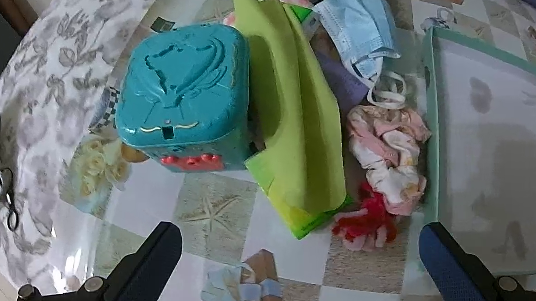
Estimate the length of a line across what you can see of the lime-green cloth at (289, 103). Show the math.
Physical span ≈ 5.4 cm
Edges: (254, 107), (335, 100)
Span in the image = sqrt((335 - 254)^2 + (107 - 100)^2) = 81 px
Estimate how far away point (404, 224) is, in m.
0.203
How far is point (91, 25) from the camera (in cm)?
28.3
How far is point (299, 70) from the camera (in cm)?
18.7
